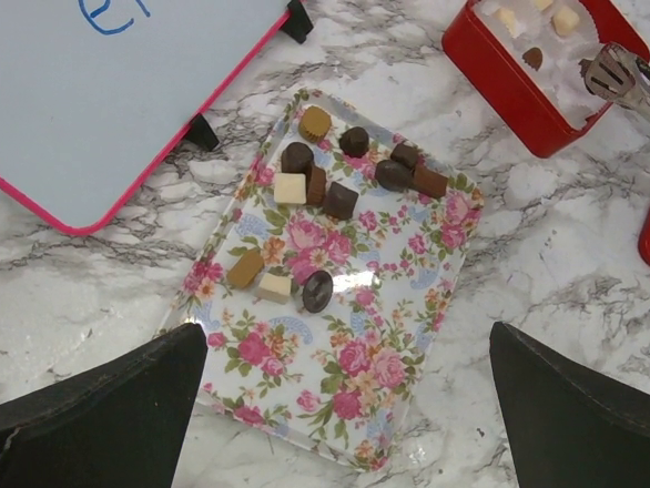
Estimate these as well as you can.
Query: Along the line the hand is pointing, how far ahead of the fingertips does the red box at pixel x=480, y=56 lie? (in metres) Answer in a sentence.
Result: The approach-axis offset between the TCP and the red box at pixel x=480, y=56 is 0.411 metres.
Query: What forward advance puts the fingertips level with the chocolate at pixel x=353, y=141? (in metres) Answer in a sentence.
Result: In the gripper's forward direction, the gap from the tips to the chocolate at pixel x=353, y=141 measures 0.299 metres.
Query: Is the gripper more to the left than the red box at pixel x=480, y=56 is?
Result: Yes
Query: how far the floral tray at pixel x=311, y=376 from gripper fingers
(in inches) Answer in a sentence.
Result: The gap from the gripper tips to the floral tray at pixel x=311, y=376 is around 10.6 inches.
